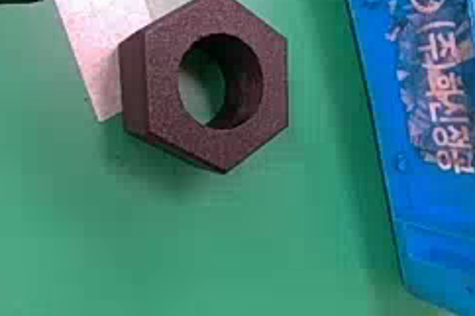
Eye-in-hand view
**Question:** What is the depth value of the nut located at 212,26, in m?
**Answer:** 0.220 meters

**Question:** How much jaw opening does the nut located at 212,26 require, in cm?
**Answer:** 9.5 centimeters

